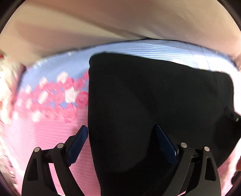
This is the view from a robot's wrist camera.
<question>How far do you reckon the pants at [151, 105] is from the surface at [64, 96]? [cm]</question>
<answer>17.0 cm</answer>
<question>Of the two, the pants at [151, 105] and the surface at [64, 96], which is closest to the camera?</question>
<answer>the pants at [151, 105]</answer>
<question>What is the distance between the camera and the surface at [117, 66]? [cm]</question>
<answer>16.6 cm</answer>
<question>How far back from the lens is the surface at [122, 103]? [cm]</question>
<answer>13.4 cm</answer>
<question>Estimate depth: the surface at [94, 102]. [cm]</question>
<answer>13.9 cm</answer>
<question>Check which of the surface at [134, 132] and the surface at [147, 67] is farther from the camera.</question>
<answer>the surface at [147, 67]</answer>
